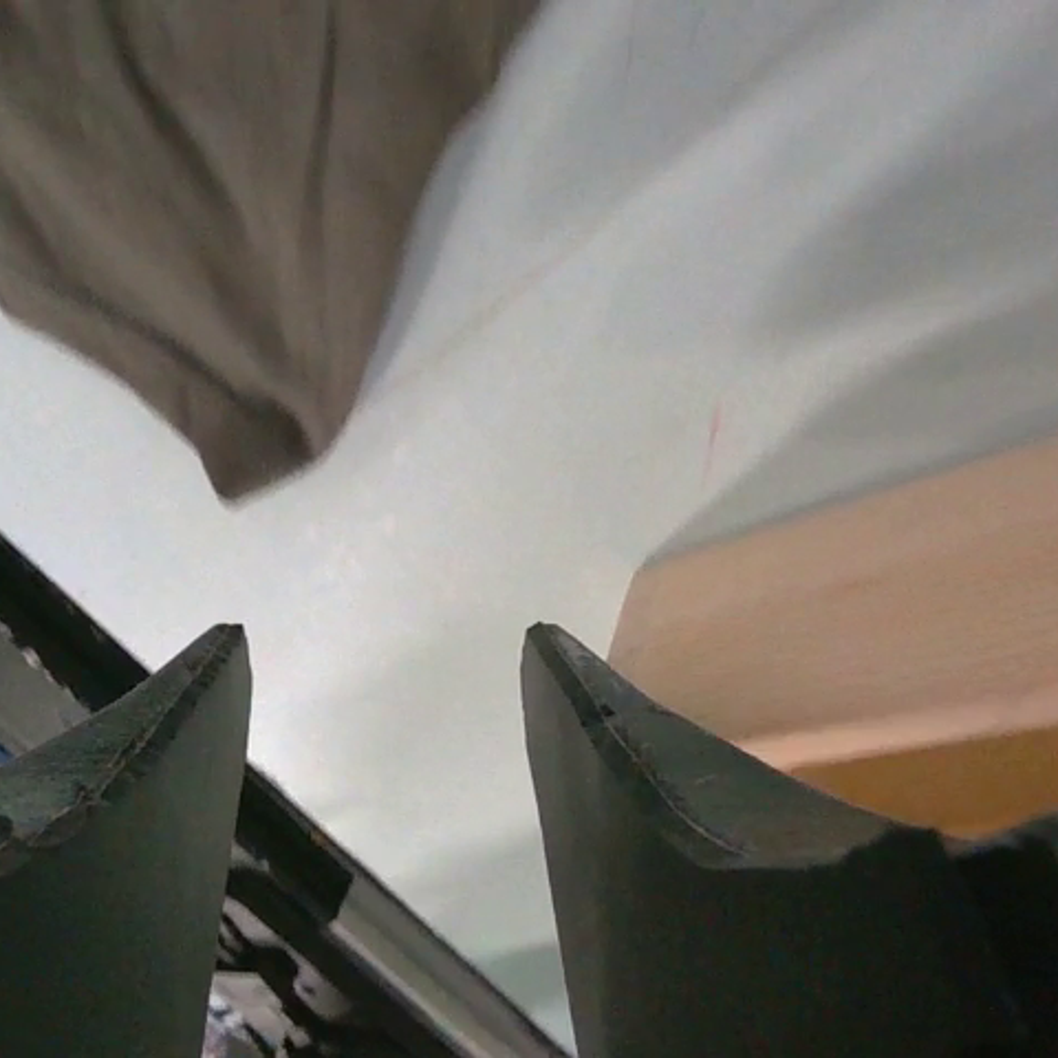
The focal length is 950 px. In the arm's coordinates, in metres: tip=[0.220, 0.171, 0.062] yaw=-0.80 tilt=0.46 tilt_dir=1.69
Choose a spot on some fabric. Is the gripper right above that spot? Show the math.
Fabric: pixel (157, 159)
Spot straight below the gripper: (484, 477)
Gap right in the picture ≈ -0.059 m
Gap up in the picture ≈ 0.059 m
Picture right, in the arm's axes = (cos(yaw), sin(yaw)) = (cos(-0.80), sin(-0.80)) = (0.697, -0.717)
Picture up, in the arm's axes = (-sin(yaw), cos(yaw)) = (0.717, 0.697)
Move = gap right · picture right + gap up · picture up = -0.059 · (0.697, -0.717) + 0.059 · (0.717, 0.697) = (0.001, 0.083) m
Target = tip + move = (0.220, 0.171) + (0.001, 0.083) = (0.221, 0.254) m
Length of the move = √(0.001² + 0.083²) = 0.083 m
Lined up (within 0.02 m)? 0.083 ≥ 0.02, so no
